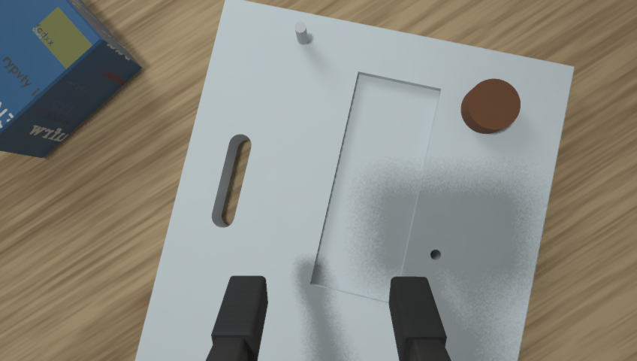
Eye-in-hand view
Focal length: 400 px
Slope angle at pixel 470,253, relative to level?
0°.
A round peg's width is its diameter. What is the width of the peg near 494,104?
1.9cm.
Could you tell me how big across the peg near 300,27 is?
0.4cm.
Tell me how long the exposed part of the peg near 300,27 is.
1.1cm.
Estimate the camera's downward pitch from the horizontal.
85°.
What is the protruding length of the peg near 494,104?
0.9cm.
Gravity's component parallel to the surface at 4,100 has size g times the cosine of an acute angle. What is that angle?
90°.
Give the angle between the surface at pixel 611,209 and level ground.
0°.
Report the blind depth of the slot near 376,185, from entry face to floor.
0.3cm.
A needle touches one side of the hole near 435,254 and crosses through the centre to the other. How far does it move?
0.4cm.
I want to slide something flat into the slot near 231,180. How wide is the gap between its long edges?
0.9cm.
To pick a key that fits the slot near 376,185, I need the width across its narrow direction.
3.4cm.
